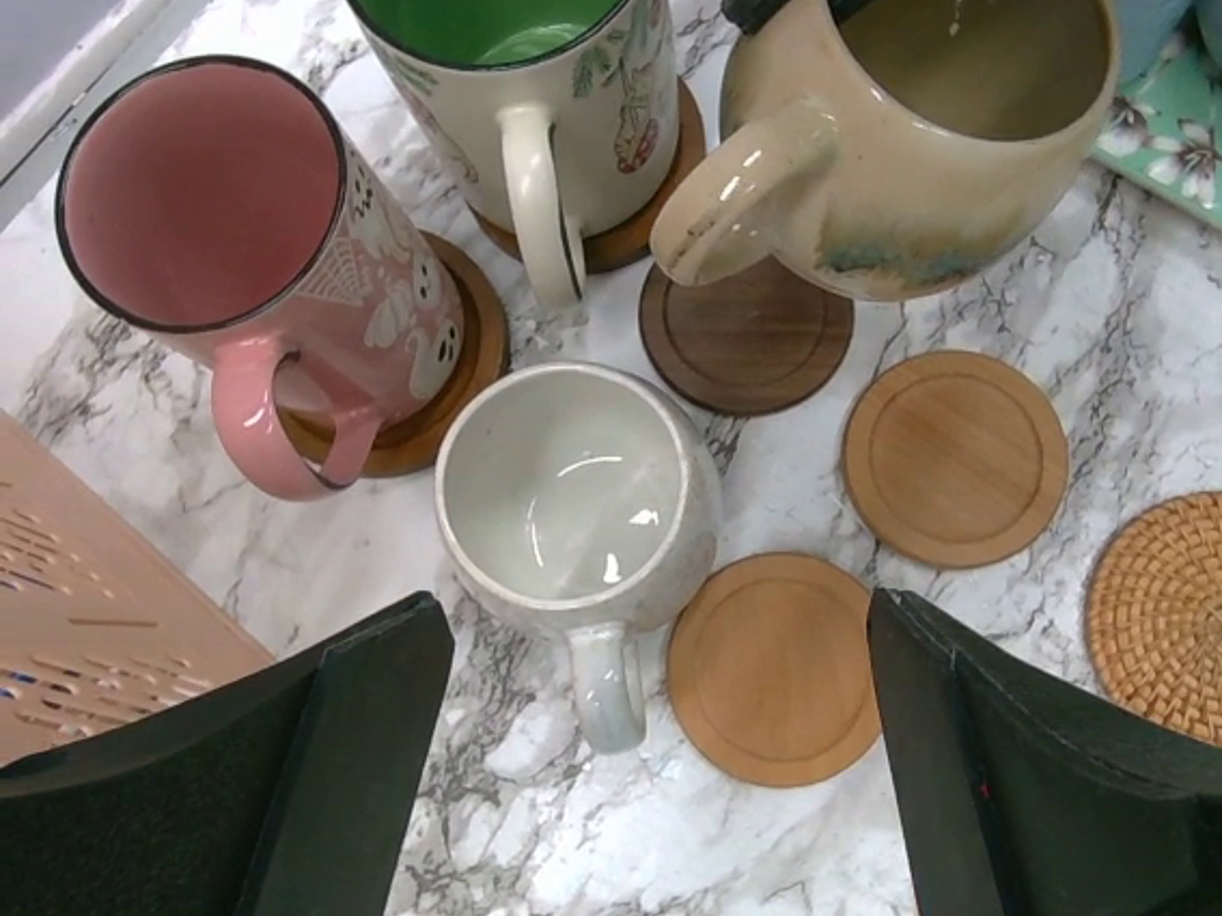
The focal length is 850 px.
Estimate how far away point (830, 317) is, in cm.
35.2
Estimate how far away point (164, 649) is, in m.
0.285
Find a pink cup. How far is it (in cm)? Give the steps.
Position in the image: (205, 203)
Endpoints: (169, 344), (371, 168)
Size in the image = √((371 - 169)² + (344 - 168)²) = 268 px
Actual size ≈ 7.8 cm
Depth = focal length · actual size / size in the image = 850 · 7.8 / 268 = 24.7 cm
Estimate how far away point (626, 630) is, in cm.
26.6
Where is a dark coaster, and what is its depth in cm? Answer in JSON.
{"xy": [744, 339], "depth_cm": 35.2}
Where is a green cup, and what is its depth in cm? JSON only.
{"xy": [507, 42], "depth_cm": 35.4}
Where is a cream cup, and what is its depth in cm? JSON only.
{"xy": [572, 483], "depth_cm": 33.6}
